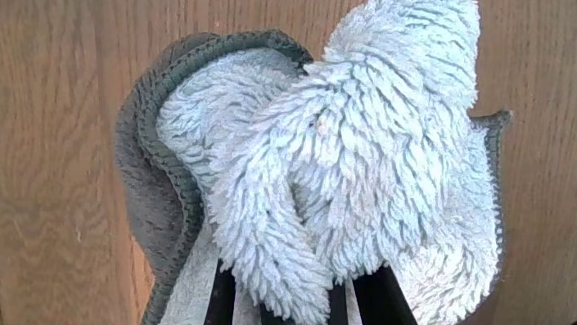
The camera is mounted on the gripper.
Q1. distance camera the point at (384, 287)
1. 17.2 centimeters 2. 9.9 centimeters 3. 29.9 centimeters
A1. 2

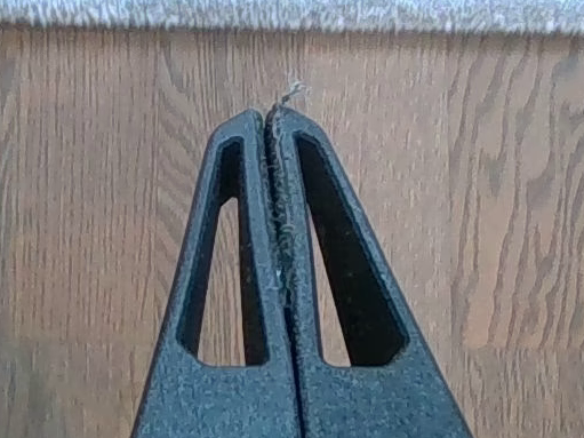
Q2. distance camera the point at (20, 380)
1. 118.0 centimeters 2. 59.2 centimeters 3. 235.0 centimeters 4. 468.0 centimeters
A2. 2

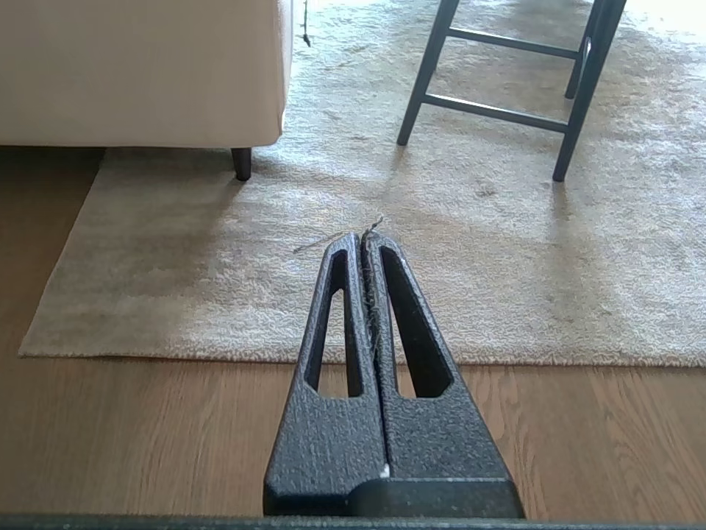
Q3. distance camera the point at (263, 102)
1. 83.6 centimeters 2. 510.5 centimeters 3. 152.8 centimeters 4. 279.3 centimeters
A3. 1

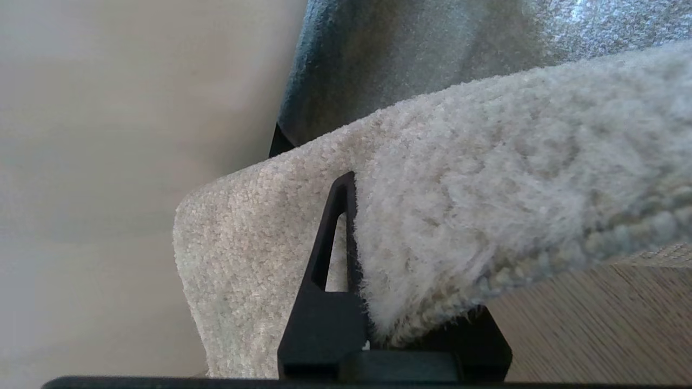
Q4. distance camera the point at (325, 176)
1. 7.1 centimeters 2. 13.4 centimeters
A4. 2

